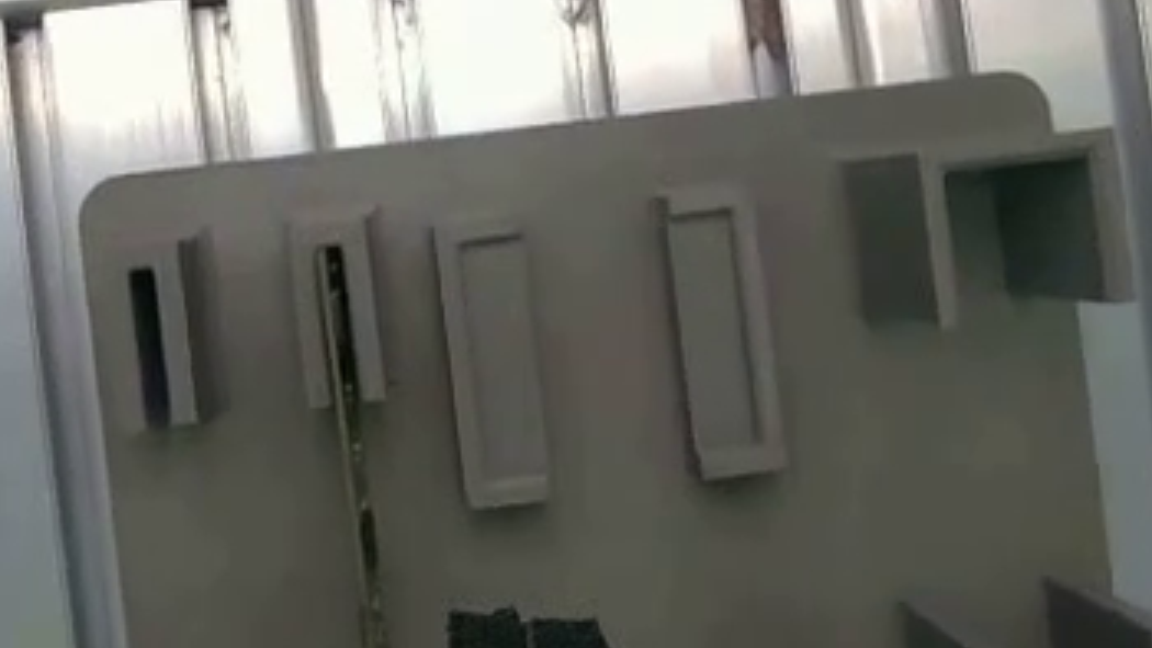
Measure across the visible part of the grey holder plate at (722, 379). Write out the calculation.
Real size ≈ 20.6 cm
Edge pixels: (118, 557), (1089, 444)
Size in the image = sqrt((1089 - 118)^2 + (557 - 444)^2) = 978 px
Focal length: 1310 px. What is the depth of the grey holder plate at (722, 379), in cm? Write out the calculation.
Distance = focal length * real size / size in the image = 1310 * 20.6 / 978 = 27.6 cm
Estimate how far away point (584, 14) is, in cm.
28.6
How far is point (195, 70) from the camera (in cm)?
28.3
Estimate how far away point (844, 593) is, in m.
0.272
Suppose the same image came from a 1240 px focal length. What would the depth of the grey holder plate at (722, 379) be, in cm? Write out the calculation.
Distance = focal length * real size / size in the image = 1240 * 20.6 / 978 = 26.1 cm
